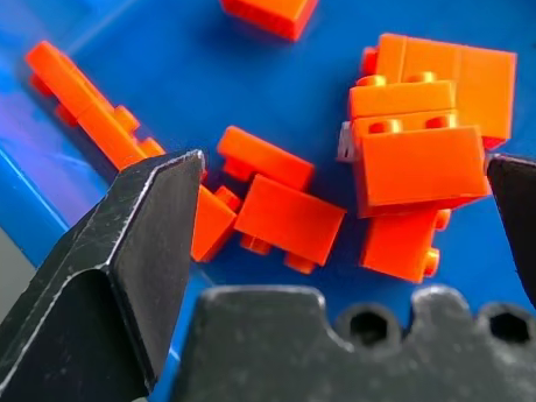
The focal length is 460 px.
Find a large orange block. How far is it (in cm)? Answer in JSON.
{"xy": [279, 216], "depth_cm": 14.1}
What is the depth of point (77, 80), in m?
0.157
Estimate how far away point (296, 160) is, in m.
0.150
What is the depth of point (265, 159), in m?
0.149
